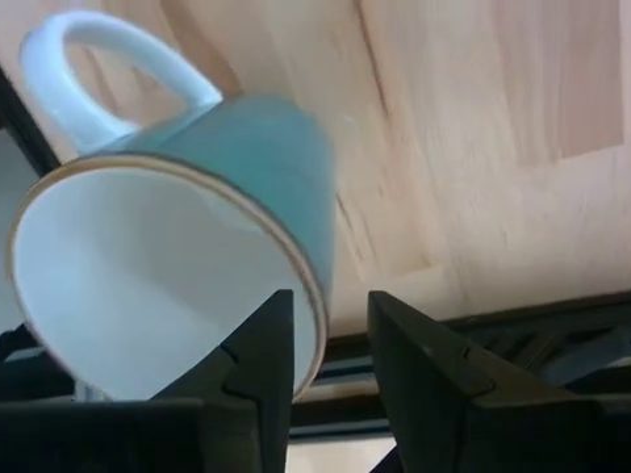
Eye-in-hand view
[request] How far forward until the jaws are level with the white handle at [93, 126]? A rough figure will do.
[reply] 0.02 m
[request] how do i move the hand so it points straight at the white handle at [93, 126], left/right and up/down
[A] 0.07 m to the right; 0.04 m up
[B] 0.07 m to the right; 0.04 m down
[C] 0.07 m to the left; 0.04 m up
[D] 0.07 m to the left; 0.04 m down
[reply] [C]
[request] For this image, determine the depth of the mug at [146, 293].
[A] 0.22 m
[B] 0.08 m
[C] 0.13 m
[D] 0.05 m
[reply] [C]
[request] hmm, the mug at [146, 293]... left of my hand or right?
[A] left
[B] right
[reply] [A]
